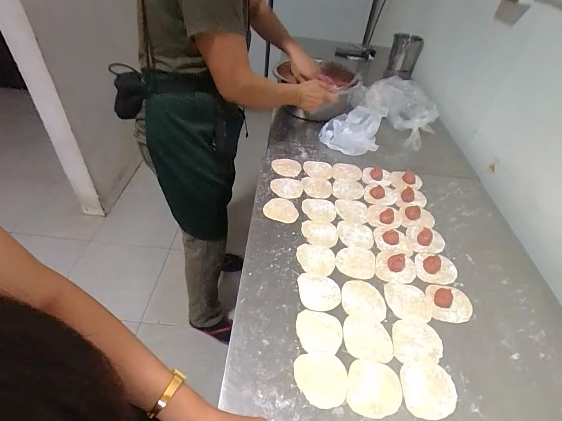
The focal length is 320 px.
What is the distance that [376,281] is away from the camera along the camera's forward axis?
60.3 cm

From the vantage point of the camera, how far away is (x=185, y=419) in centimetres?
34.9

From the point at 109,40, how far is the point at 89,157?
0.56 metres

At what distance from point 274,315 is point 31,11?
1.53 meters

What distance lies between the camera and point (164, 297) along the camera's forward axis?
5.050ft

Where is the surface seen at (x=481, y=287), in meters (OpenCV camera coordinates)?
(0.387, 0.148, 0.619)

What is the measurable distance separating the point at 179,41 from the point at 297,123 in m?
0.42

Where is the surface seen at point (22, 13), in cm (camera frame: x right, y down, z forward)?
(-93.1, -71.1, 115.4)

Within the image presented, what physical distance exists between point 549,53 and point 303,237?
796 millimetres

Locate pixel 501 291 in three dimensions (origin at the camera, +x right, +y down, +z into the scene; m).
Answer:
(0.422, 0.155, 0.613)

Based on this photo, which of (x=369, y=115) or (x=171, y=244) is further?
(x=171, y=244)

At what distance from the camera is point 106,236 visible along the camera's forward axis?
66.36 inches

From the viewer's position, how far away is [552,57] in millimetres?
812

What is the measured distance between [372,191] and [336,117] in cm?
30.0

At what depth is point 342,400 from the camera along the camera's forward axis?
44.9cm

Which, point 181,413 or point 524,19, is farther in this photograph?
point 524,19

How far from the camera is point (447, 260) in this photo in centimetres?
65.4

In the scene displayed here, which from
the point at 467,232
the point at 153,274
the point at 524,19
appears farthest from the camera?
the point at 153,274

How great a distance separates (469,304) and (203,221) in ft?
2.43

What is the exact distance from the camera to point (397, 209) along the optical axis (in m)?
0.75

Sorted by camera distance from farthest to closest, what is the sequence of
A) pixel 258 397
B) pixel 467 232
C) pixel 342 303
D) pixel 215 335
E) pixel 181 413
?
pixel 215 335, pixel 467 232, pixel 342 303, pixel 258 397, pixel 181 413

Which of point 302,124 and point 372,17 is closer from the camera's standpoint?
point 302,124

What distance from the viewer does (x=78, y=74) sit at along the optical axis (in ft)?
4.26
